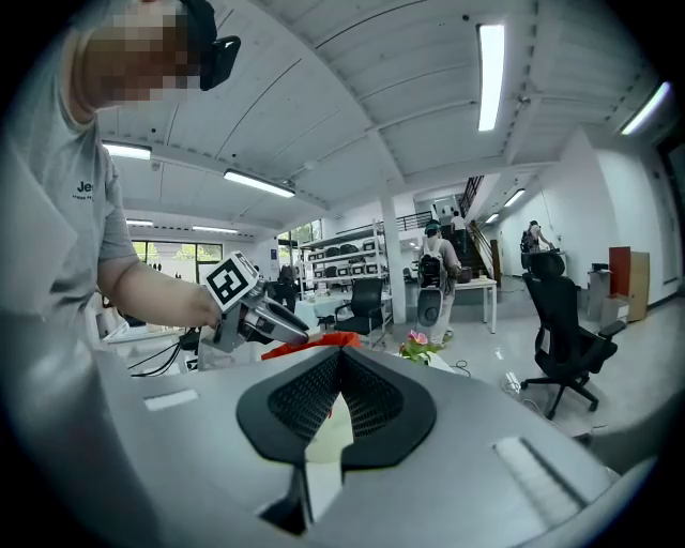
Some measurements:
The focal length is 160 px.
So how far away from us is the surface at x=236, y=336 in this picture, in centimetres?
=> 22.2 cm
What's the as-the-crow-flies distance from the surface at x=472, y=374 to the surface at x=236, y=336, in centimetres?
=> 196.7 cm
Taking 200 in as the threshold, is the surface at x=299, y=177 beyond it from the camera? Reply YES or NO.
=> NO
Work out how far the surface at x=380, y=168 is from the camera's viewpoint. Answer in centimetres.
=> 264.8 cm
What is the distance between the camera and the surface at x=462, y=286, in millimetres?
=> 1994 mm
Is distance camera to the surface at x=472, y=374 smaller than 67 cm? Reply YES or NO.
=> NO
